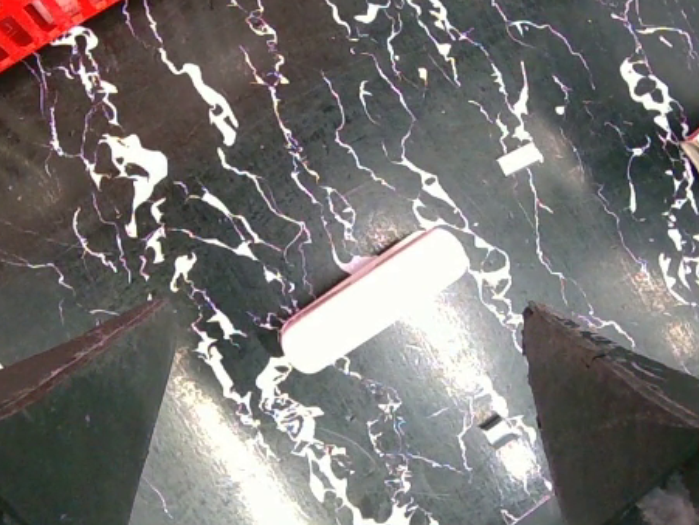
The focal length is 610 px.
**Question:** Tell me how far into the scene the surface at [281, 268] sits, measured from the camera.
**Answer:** About 34.5 centimetres.

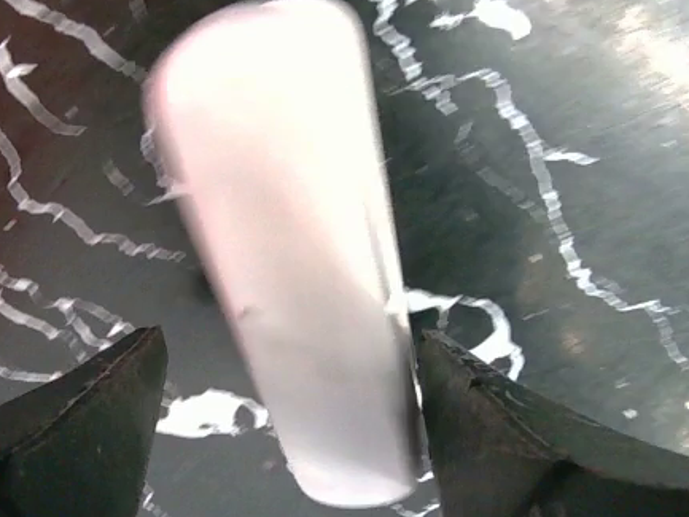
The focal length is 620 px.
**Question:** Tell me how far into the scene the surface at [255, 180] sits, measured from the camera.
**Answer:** About 9.9 centimetres.

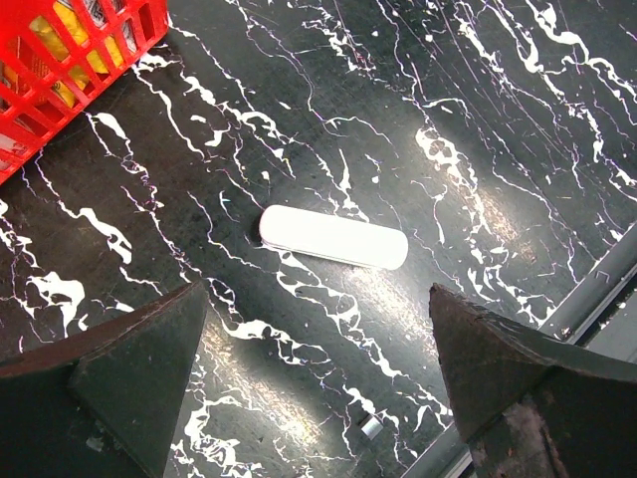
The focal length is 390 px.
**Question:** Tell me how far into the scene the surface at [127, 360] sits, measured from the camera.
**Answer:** About 9.1 centimetres.

